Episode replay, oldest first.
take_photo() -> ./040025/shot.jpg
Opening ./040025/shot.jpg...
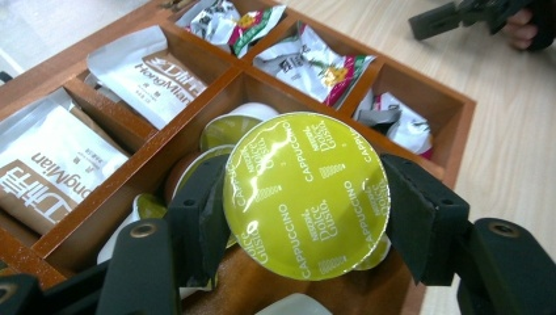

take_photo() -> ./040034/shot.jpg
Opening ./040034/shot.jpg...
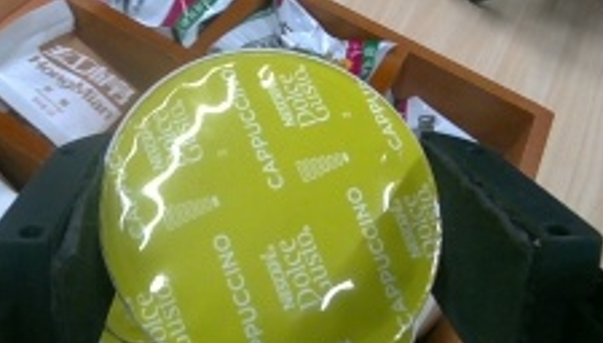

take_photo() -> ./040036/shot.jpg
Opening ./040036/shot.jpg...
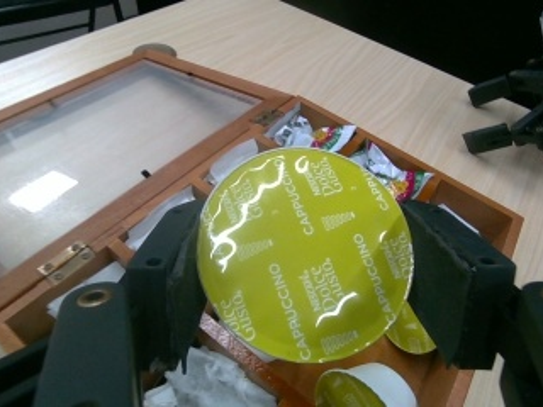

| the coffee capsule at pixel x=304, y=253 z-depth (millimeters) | 86 |
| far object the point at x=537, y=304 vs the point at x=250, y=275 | point at x=250, y=275 |
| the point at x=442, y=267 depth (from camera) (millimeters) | 79 |
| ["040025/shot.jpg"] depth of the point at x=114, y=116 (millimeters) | 134 |
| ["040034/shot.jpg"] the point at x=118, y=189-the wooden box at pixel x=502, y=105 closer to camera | point at x=118, y=189 |
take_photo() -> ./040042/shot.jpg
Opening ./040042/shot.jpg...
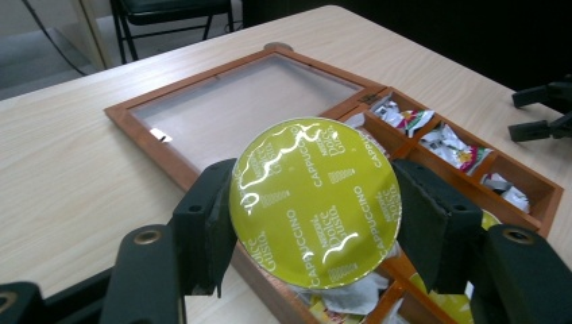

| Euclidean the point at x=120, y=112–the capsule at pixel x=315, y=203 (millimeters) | 295 |
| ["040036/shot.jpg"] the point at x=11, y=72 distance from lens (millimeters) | 368 |
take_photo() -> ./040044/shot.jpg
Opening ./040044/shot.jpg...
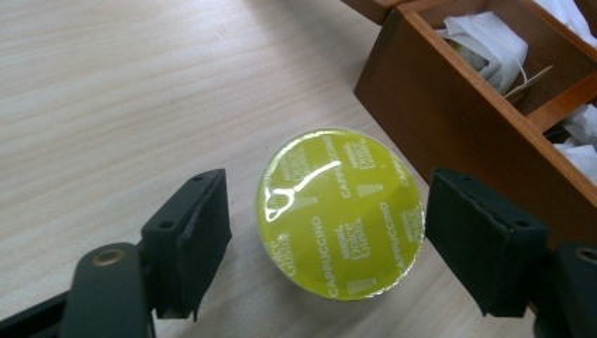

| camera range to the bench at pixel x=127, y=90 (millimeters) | 140 |
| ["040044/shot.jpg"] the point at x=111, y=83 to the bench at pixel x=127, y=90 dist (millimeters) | 8 |
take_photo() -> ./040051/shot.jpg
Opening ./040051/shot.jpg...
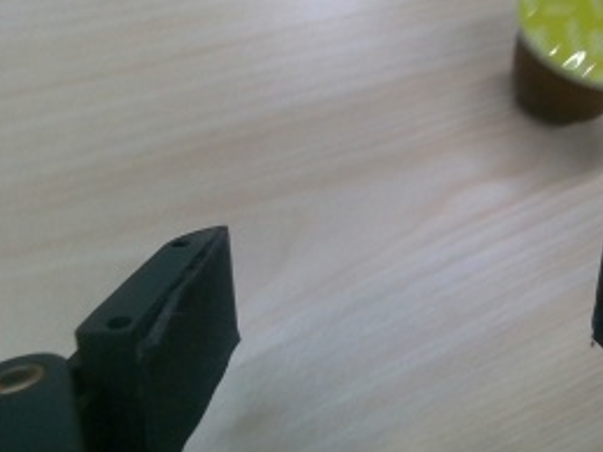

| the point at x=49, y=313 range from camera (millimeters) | 144 |
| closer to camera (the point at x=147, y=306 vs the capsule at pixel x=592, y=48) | point at x=147, y=306 |
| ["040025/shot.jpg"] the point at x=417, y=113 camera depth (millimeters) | 189 |
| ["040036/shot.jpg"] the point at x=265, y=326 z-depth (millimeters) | 82 |
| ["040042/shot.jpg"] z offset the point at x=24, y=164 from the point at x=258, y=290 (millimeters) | 60 |
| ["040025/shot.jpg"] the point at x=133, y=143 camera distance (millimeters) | 137 |
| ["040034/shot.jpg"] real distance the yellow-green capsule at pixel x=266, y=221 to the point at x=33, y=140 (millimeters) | 123 |
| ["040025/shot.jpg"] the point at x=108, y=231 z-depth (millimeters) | 120 |
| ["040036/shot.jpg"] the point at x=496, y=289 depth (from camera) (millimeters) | 69 |
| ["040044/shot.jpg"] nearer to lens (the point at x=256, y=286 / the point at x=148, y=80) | point at x=256, y=286 |
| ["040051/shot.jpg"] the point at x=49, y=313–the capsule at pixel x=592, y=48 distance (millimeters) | 172 |
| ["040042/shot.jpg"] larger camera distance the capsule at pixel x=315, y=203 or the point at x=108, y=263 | point at x=108, y=263 |
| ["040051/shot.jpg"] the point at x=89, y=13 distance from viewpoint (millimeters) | 199 |
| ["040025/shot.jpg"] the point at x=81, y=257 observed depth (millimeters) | 114 |
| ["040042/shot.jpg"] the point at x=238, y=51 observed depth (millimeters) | 454 |
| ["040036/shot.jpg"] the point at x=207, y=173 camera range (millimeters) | 242 |
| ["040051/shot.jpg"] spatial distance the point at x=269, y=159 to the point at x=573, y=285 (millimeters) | 104 |
